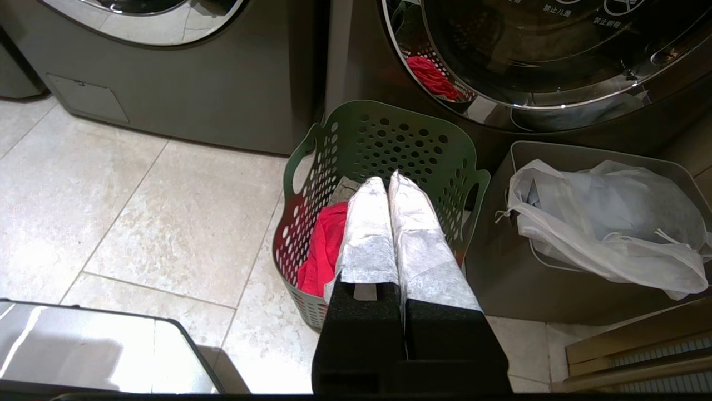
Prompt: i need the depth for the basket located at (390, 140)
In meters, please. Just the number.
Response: 0.719

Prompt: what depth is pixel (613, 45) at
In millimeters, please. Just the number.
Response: 534

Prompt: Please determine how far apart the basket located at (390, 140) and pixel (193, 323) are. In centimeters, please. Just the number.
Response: 53.1

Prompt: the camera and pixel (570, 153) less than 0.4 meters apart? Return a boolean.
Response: false

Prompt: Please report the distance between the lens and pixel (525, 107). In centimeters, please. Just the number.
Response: 62.1

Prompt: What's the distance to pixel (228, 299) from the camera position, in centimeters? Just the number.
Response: 73.4

